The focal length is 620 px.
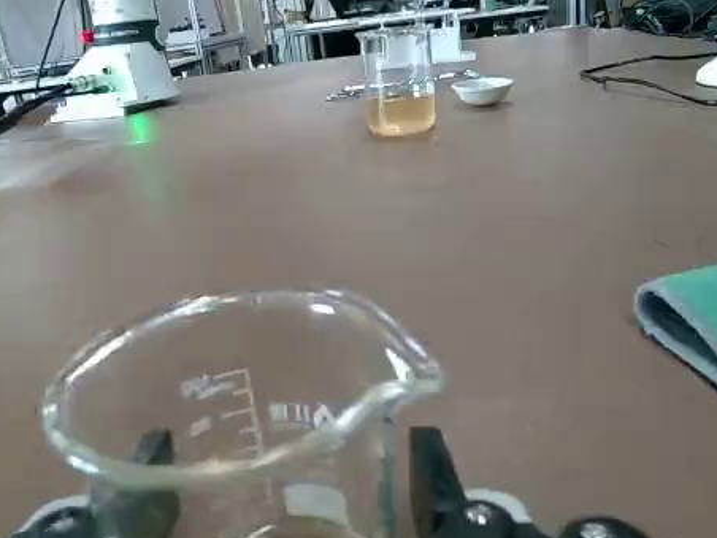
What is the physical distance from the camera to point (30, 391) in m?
0.238

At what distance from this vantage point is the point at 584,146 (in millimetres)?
493

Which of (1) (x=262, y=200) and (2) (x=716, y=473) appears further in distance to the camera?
(1) (x=262, y=200)

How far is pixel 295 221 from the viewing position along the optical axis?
397 millimetres

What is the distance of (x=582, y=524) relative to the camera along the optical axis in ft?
0.364

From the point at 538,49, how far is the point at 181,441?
1.214 metres

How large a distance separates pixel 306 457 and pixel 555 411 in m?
0.102

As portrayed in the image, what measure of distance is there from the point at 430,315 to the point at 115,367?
0.453ft

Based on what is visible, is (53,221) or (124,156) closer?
(53,221)

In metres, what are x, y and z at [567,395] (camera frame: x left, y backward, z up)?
(-0.067, -0.204, -0.041)

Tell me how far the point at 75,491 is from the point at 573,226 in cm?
26.9

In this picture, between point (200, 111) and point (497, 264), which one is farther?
point (200, 111)

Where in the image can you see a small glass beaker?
(235, 394)

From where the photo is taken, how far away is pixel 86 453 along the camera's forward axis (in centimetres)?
12.3

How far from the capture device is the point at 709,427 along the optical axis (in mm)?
184

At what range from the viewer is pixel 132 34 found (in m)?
1.024

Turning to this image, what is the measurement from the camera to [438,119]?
0.662m

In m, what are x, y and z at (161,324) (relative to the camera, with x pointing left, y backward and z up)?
(0.058, -0.178, -0.016)
